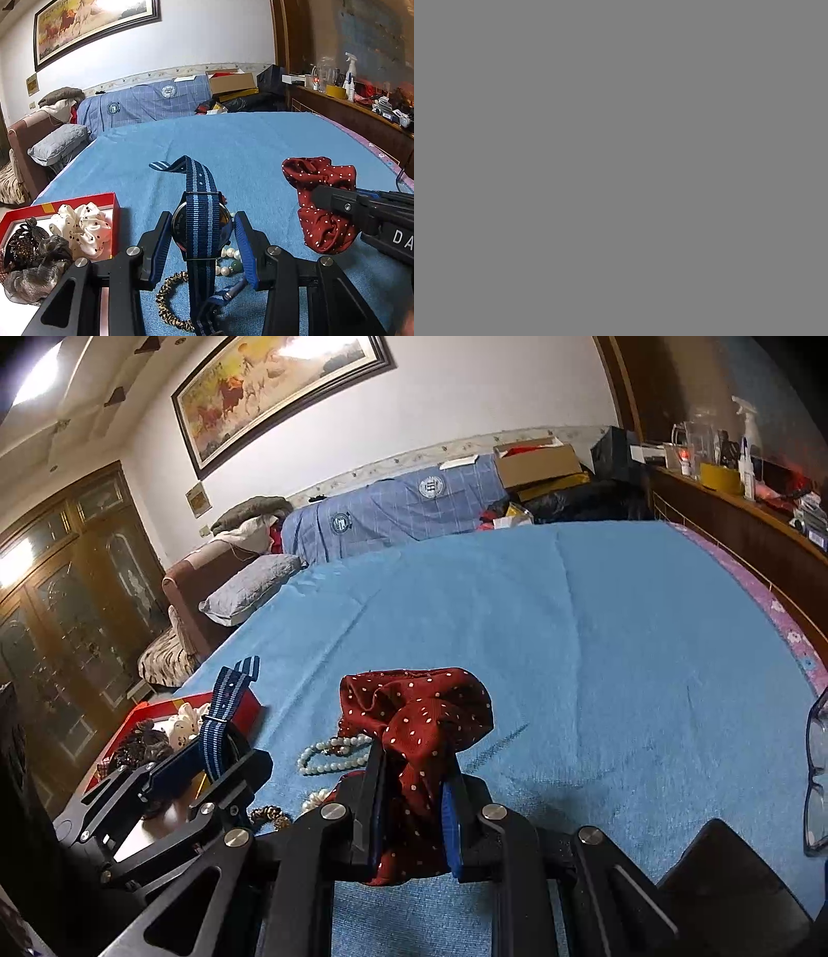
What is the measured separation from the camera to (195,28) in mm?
1407

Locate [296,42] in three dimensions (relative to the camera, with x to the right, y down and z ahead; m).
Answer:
(0.702, -0.986, 1.035)

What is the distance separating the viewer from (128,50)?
1.476 meters

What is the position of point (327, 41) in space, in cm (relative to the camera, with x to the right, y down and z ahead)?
(86.2, -90.3, 82.3)

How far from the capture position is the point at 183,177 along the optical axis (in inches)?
12.47

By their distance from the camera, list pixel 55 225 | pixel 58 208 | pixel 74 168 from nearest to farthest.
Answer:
pixel 55 225, pixel 58 208, pixel 74 168

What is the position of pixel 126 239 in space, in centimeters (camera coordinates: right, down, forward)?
(-10.2, 9.0, 20.1)

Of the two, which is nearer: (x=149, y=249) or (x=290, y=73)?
(x=149, y=249)

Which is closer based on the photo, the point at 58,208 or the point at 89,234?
the point at 89,234

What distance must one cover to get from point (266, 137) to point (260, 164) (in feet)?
0.467

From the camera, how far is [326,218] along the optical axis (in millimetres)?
106

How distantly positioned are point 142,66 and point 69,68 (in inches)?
39.79

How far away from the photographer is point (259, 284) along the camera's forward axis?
6.3 centimetres

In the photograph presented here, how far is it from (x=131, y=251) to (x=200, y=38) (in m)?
1.925

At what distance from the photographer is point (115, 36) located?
4.492 ft

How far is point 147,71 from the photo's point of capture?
1.621 metres

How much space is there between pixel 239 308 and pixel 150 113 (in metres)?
1.624

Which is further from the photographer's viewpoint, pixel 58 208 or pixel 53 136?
pixel 53 136

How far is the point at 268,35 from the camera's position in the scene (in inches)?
55.96

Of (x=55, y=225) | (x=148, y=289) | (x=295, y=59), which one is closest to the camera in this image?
(x=148, y=289)

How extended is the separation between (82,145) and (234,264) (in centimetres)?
182.6

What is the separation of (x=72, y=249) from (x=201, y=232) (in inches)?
6.60

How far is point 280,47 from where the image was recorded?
4.033ft
